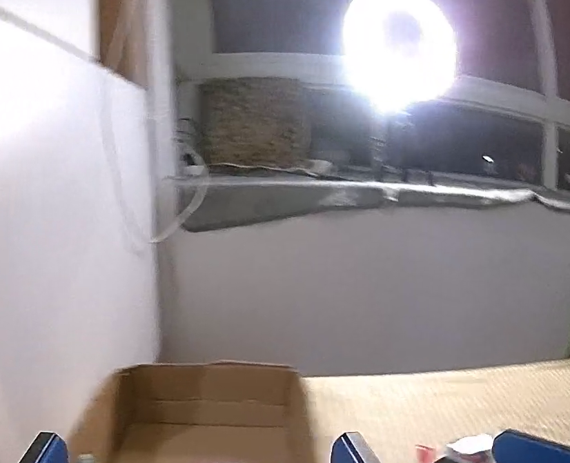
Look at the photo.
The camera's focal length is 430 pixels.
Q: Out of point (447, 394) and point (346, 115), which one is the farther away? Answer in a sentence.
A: Point (346, 115) is farther.
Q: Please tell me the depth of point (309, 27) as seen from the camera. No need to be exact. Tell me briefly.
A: 1.5 m, roughly.
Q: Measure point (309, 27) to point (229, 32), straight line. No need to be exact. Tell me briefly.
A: Straight line: 0.3 m.
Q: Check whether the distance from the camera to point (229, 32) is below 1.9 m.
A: Yes.
